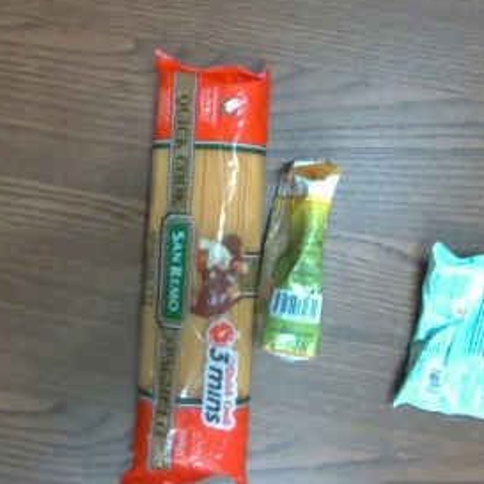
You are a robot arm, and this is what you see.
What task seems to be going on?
Possibly picking or sorting packaged items, though no action is visible

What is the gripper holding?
No gripper is visible, and nothing in view appears to be held.

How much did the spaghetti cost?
I can't tell the spaghetti's price from the photo.

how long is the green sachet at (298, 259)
approx. 0.138 m

